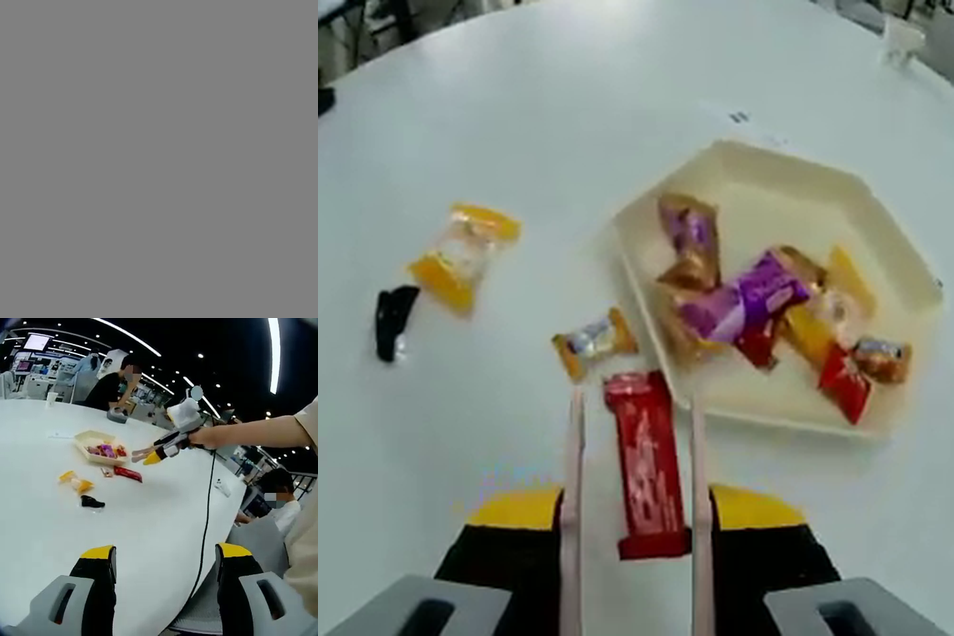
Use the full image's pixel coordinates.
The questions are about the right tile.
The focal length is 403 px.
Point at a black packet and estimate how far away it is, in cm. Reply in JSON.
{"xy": [393, 323], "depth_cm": 21.3}
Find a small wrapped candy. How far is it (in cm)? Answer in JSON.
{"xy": [594, 340], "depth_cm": 21.4}
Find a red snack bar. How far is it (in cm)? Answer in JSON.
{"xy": [646, 461], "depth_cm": 17.7}
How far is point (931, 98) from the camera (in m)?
0.451
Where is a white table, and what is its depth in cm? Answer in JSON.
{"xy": [366, 460], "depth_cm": 17.6}
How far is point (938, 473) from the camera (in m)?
0.181
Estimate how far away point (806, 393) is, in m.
0.204
